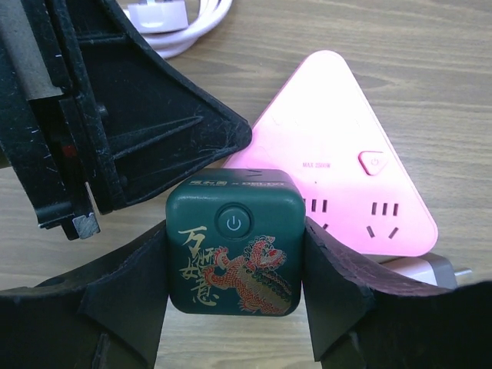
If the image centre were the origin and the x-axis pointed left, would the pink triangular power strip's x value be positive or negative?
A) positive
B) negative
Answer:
B
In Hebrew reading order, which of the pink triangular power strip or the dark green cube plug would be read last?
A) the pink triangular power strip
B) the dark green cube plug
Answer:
B
